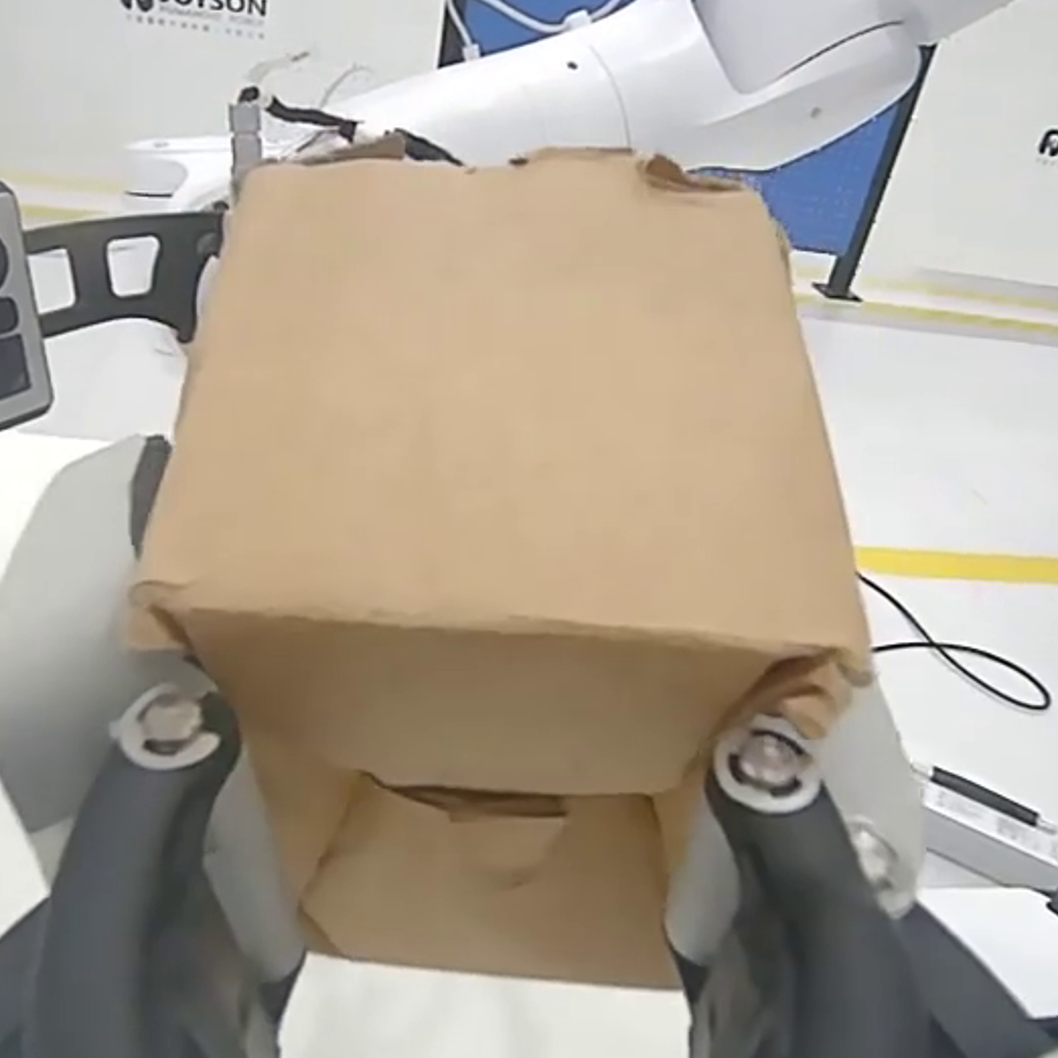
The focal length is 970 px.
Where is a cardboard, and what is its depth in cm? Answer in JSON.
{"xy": [497, 523], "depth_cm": 9.6}
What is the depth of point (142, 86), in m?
2.76
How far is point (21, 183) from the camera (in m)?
2.90
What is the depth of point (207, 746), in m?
0.09
